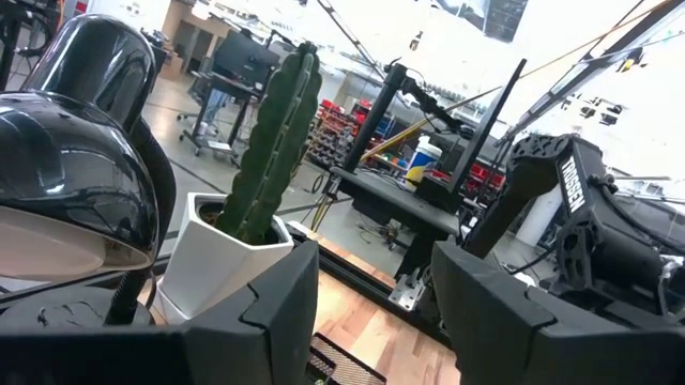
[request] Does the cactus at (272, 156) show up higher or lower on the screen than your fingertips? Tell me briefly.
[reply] In the photo, the cactus at (272, 156) appears higher than the fingertips.
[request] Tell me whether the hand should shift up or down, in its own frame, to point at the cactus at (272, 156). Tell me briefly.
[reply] The gripper should go down.
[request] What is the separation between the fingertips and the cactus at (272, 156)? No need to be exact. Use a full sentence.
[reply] From the end effector fingertips to the cactus at (272, 156) it is 30 centimetres.
